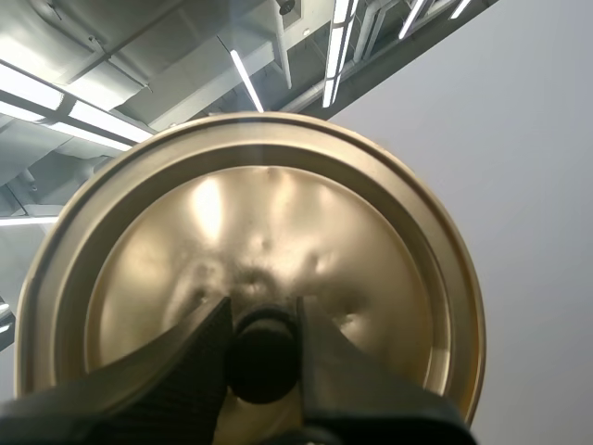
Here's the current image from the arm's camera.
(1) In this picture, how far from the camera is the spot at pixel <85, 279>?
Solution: about 13.2 centimeters
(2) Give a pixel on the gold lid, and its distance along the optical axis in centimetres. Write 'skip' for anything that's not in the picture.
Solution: <251, 223>, 14.2 centimeters
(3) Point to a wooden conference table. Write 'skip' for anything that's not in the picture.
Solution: skip
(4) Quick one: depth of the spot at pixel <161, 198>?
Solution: about 13.9 centimeters
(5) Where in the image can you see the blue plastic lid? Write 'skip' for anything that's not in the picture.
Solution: skip
